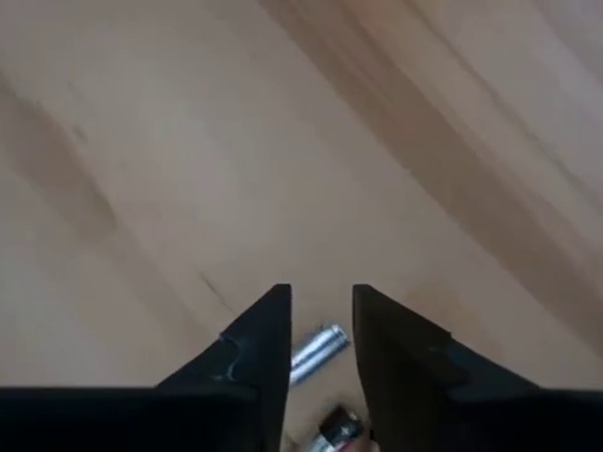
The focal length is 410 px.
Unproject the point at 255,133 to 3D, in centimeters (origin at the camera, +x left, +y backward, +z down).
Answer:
(2.0, -17.9, -4.0)

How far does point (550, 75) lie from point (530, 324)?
105 mm

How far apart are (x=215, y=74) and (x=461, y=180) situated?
0.116 m

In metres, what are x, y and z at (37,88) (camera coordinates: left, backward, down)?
(0.122, -0.181, -0.064)

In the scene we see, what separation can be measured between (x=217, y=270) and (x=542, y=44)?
16.9 centimetres

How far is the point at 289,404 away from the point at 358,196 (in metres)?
0.094

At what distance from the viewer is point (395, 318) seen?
0.270 feet

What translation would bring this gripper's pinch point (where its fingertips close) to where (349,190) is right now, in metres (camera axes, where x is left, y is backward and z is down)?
(-0.016, -0.068, -0.035)

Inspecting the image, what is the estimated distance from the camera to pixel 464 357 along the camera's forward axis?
0.066 meters

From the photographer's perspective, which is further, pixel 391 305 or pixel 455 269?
pixel 455 269

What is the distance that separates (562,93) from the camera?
0.178 m

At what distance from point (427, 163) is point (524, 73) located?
0.056 m

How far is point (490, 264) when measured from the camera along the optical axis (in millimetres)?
175

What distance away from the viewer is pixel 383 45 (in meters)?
0.180

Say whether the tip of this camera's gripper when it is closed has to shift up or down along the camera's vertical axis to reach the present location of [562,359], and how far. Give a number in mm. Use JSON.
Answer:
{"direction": "down", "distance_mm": 36}

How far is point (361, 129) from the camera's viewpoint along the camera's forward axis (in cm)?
17.8

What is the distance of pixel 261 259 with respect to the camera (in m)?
0.177

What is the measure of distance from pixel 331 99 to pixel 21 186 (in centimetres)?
14.5

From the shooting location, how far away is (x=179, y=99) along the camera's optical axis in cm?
18.0

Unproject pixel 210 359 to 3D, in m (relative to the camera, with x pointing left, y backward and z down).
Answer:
(0.014, -0.064, 0.021)

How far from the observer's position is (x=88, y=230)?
0.584 feet

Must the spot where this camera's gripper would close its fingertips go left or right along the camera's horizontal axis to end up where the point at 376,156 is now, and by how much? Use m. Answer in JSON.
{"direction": "right", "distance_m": 0.027}

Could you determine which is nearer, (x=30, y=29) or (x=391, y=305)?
(x=391, y=305)

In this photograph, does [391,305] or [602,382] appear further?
[602,382]

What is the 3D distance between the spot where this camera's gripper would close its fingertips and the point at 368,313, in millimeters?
23
